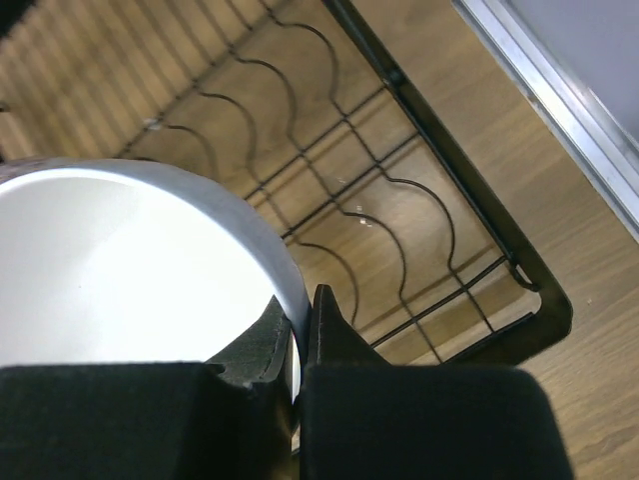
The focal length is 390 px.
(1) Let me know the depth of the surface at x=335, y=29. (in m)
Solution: 0.268 metres
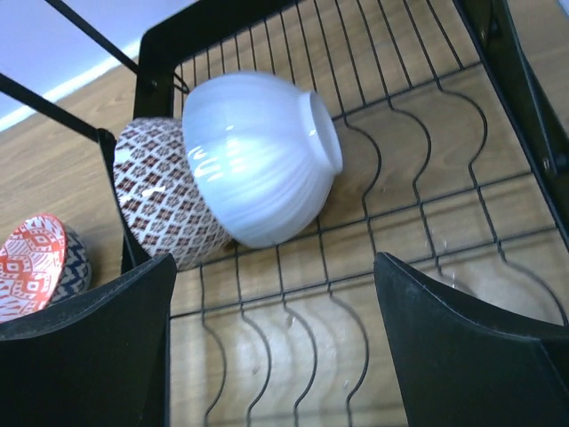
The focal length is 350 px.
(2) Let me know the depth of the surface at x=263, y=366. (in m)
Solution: 0.262 metres
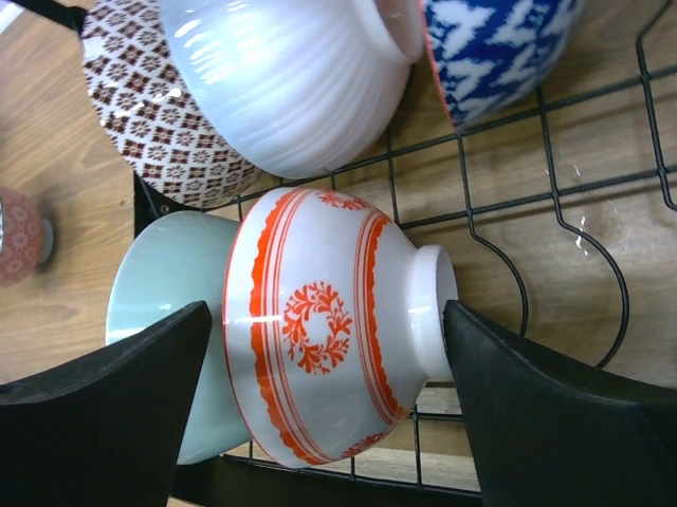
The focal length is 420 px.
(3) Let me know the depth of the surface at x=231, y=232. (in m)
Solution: 0.183 metres
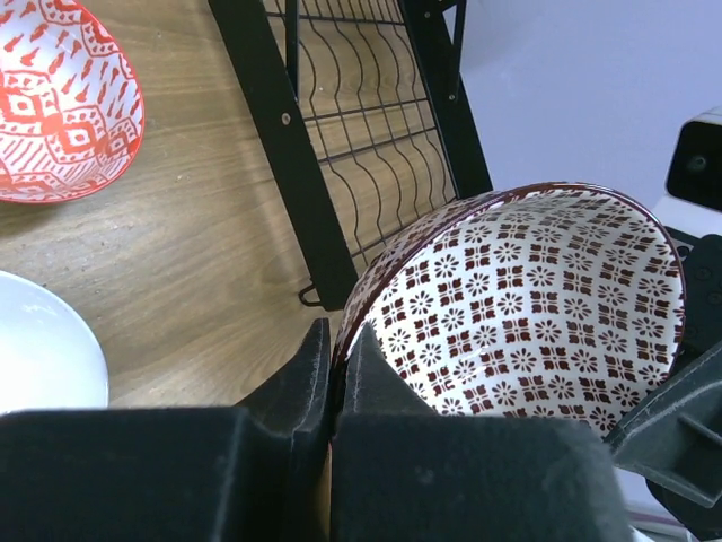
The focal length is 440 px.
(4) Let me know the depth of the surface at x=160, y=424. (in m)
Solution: 0.034 metres
